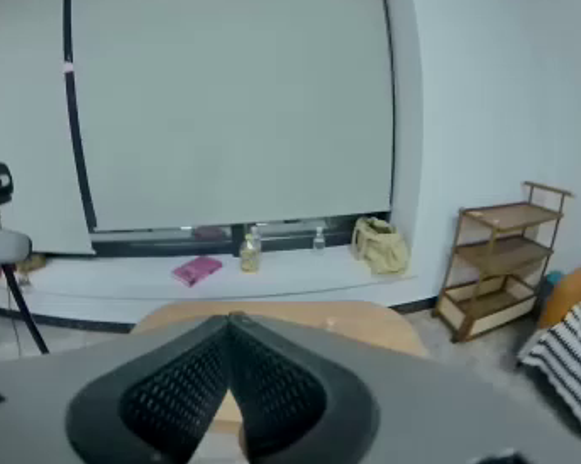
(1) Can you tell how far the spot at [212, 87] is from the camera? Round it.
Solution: 107cm
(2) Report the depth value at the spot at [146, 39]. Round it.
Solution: 90cm
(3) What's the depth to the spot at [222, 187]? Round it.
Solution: 127cm
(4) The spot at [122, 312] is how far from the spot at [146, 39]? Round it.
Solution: 146cm
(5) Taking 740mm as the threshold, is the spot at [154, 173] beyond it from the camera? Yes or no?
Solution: yes
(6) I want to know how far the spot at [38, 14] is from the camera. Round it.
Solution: 65cm
